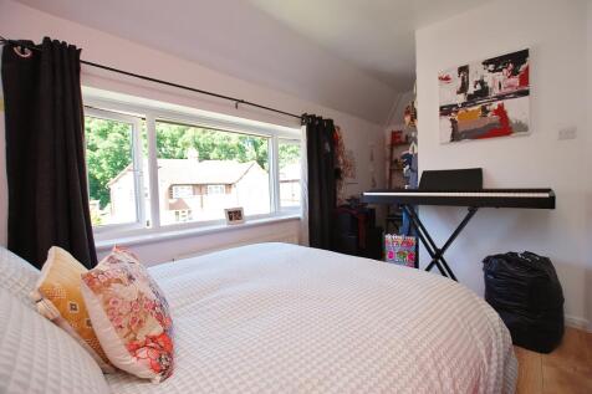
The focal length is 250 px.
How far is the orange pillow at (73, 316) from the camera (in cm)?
81.0
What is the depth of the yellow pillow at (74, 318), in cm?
81.0
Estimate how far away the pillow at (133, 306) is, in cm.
80.1
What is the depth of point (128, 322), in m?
0.731
